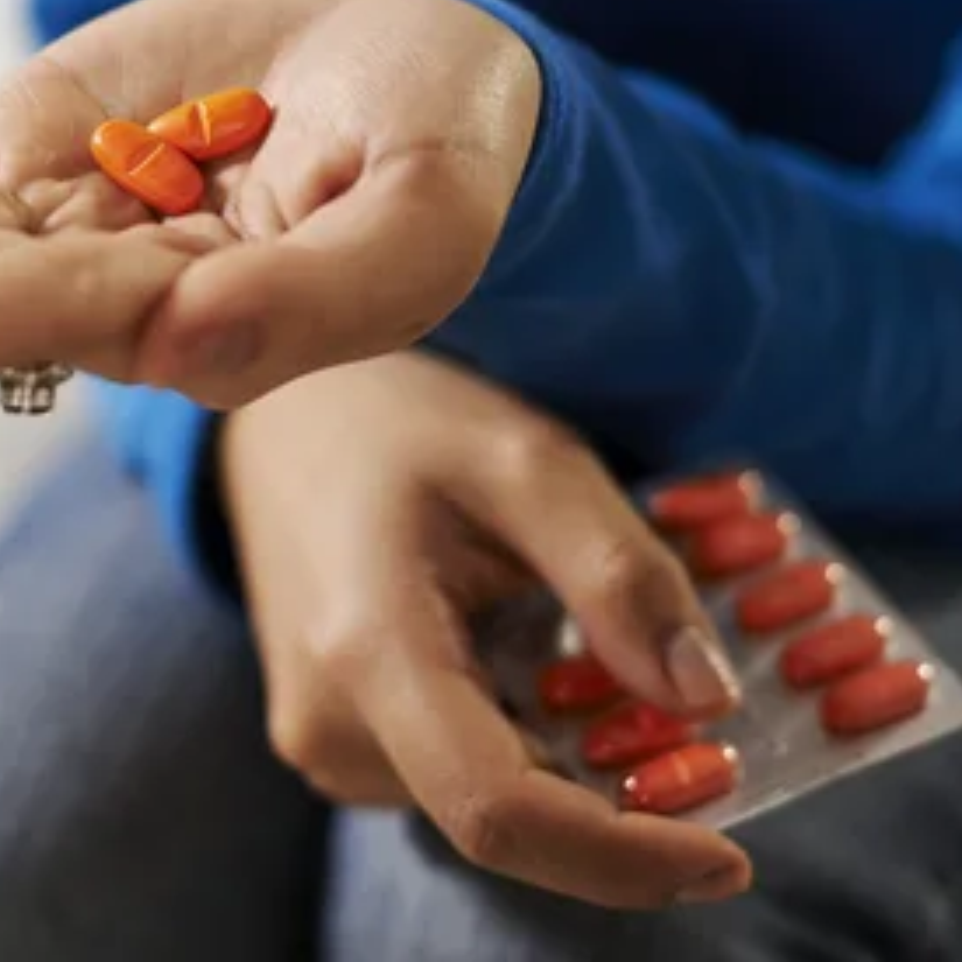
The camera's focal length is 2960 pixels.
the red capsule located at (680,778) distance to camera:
19 inches
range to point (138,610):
24 inches
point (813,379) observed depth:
21 inches
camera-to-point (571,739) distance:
19 inches
